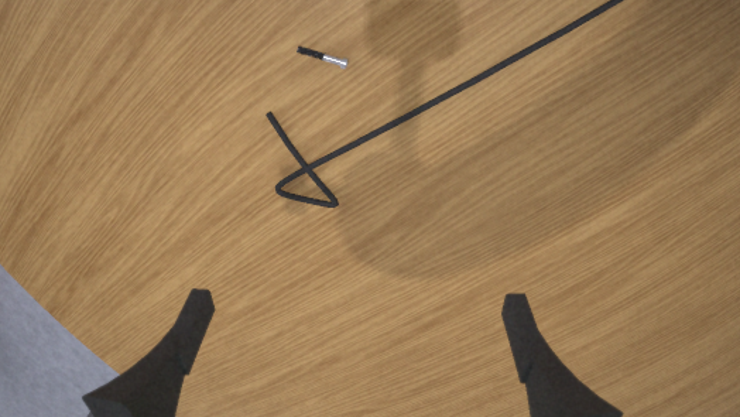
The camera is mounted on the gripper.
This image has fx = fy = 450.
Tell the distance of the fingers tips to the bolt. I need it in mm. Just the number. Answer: 165
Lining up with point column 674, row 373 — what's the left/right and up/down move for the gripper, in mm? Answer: 338 to the right, then 252 down
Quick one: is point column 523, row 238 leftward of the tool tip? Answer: no
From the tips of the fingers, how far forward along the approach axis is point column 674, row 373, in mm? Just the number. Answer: 150
